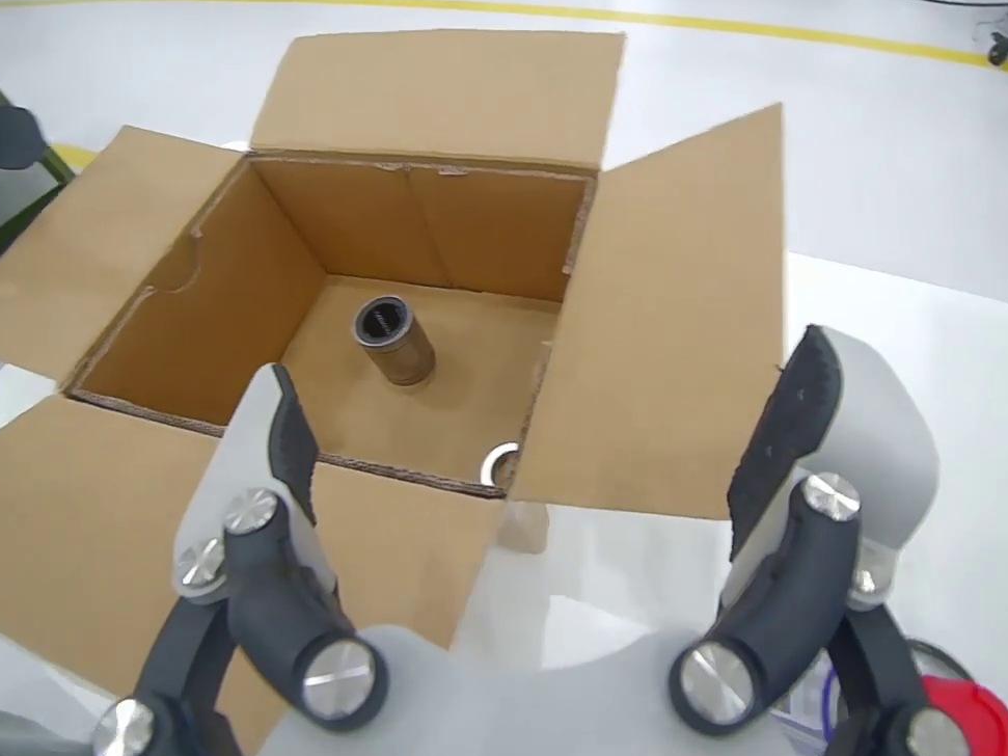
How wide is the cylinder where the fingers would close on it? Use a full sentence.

The true width of the cylinder is 4.7 centimetres.

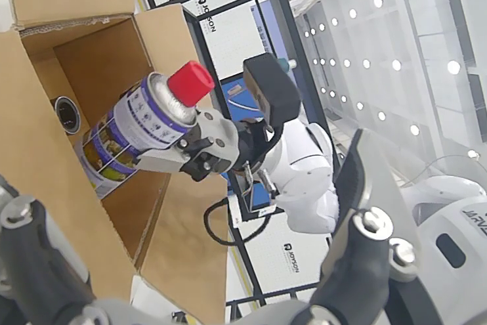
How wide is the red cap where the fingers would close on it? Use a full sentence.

The true width of the red cap is 3.6 centimetres.

